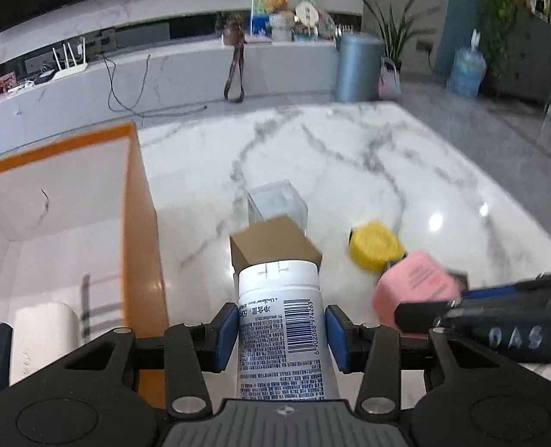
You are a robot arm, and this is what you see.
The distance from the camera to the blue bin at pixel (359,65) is 151cm.
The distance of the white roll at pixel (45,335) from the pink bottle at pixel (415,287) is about 27cm.
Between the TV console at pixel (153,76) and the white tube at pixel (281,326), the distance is 161cm.
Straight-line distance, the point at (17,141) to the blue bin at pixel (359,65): 188cm.
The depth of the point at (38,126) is 131cm.
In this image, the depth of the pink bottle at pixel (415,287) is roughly 17cm.
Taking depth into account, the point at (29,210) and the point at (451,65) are 281cm apart.
